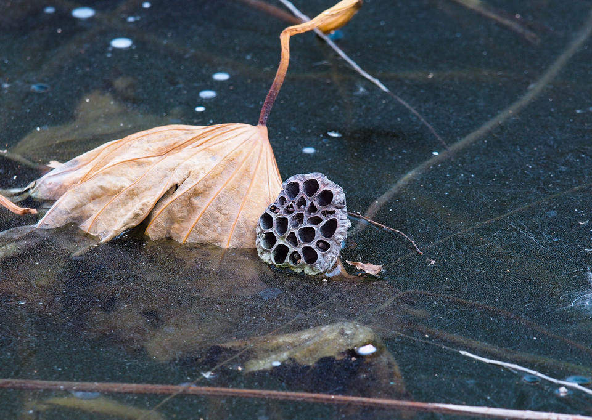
- what is distance of point (110, 67) to the camera
In centimetres, please. Leave out the unit.
= 120.1
- Report the depth value at point (568, 153). In centimetres, please. Leave out the unit.
= 103.7
- I want to know how far the orange dried leaf seen at (168, 185) is from the camera. In centimetres, please. Leave out the unit.
= 88.5
- Camera distance of the small dead leaf fragment seen at (366, 266), in centimetres? Leave out the unit.
= 87.5
